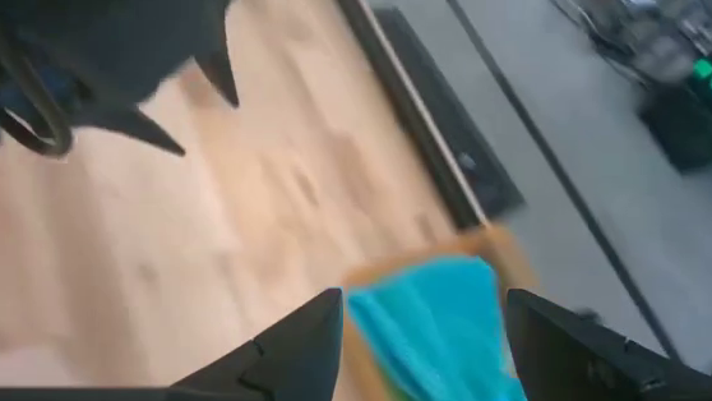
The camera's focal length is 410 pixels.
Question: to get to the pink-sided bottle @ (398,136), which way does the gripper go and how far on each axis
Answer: I don't see the pink-sided bottle anywhere in the frame.

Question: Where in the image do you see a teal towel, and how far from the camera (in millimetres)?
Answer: (442,348), 320mm

